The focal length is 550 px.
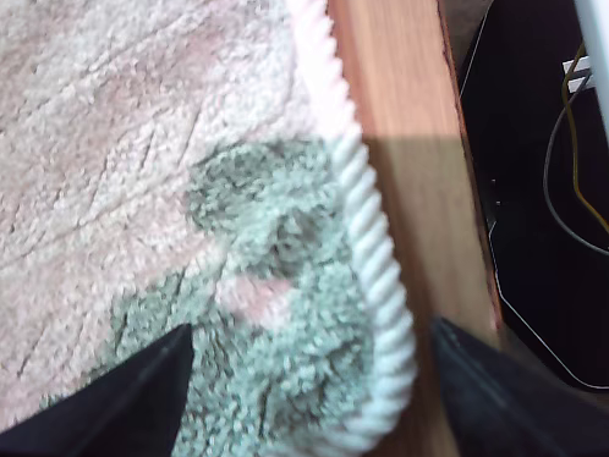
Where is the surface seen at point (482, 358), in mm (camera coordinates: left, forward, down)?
(-35, 109, 25)

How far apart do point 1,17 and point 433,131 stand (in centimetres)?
14.5

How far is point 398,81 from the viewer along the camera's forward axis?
0.140m

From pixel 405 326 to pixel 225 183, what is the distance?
2.35 inches

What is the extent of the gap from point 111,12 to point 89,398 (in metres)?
0.118

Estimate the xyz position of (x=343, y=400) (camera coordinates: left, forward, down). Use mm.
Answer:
(-9, 137, 42)

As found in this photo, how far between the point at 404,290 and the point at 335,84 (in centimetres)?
5.4

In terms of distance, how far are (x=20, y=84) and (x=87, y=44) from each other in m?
0.028

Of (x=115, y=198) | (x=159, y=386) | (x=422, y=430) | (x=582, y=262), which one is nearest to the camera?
(x=159, y=386)

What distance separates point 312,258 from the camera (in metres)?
0.142

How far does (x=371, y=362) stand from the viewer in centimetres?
13.4

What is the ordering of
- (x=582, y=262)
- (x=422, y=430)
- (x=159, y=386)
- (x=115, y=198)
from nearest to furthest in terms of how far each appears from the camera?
(x=159, y=386), (x=422, y=430), (x=115, y=198), (x=582, y=262)

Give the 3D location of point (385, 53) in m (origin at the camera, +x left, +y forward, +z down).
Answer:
(-0.021, 0.141, -0.045)

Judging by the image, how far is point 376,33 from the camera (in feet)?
0.467

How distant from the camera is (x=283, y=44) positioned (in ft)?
0.483

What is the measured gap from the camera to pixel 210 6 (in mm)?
154

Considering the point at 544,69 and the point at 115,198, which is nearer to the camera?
the point at 115,198

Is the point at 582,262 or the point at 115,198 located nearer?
the point at 115,198

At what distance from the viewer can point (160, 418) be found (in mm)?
110

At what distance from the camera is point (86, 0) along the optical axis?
0.166m

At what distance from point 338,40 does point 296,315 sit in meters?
0.073

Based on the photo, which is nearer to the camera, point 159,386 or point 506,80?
point 159,386

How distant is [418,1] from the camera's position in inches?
5.49
